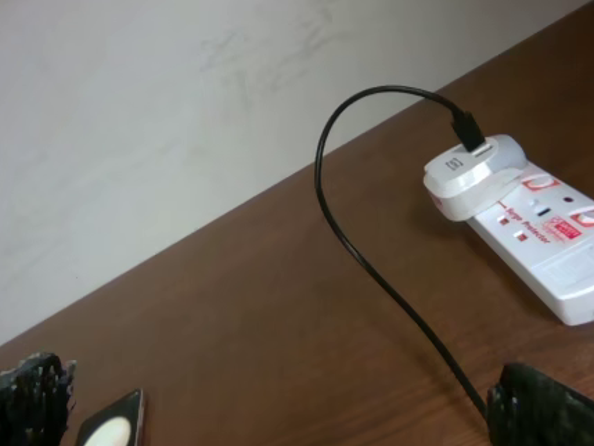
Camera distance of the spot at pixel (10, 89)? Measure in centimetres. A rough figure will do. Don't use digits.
fifty-three centimetres
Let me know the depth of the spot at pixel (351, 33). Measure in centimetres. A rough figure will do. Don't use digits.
fifty-six centimetres
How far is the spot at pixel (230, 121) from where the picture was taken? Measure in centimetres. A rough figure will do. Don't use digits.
fifty-nine centimetres
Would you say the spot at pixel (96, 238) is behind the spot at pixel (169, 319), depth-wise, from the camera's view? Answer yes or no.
yes
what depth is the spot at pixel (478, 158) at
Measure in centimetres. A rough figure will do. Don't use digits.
thirty-three centimetres
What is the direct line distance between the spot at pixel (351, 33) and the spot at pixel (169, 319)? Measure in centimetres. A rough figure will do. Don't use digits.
forty-one centimetres
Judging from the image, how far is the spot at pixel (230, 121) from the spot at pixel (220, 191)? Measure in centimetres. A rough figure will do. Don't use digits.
ten centimetres
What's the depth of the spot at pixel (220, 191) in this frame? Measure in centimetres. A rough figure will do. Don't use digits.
sixty-three centimetres
